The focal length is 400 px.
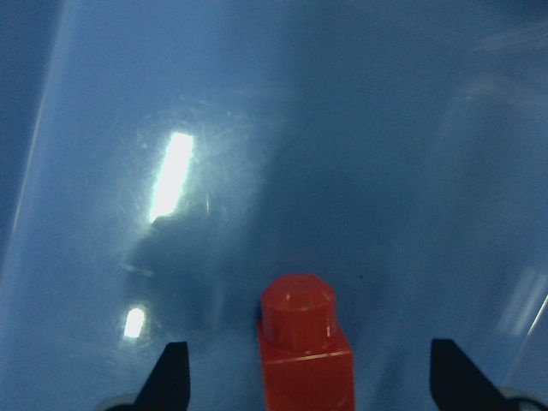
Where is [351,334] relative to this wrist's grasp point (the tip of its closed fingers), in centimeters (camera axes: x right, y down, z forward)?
(1.9, -0.3, 0.8)

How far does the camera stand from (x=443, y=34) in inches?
5.68

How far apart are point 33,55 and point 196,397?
14.3cm

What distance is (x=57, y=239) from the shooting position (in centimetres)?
14.7

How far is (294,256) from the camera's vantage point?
0.519ft

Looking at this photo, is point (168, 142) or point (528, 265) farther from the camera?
point (528, 265)

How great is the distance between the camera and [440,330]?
0.172m

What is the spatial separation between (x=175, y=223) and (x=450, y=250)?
11.2 cm

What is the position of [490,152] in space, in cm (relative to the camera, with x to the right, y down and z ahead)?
(8.4, -2.1, 15.6)

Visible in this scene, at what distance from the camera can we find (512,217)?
163 millimetres

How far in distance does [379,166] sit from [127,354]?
0.125 metres

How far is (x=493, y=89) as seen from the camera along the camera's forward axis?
150mm

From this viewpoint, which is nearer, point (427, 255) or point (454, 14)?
point (454, 14)

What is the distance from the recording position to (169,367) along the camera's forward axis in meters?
0.126

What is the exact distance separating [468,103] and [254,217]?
9.2 centimetres

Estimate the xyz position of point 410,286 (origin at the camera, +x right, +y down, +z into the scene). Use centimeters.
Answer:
(5.6, 3.3, 16.6)

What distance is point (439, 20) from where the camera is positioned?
143mm

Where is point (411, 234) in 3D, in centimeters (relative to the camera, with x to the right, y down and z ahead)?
(5.5, 1.1, 16.1)

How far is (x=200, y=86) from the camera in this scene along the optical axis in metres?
0.140

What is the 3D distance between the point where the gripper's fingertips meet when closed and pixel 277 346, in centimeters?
2.6

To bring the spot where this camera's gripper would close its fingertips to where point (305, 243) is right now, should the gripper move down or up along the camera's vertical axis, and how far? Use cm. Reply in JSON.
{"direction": "up", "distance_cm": 4.3}

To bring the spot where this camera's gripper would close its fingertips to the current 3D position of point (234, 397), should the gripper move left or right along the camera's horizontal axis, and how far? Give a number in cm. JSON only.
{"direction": "left", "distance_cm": 3.0}

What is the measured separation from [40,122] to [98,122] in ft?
0.062

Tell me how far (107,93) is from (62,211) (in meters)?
0.046
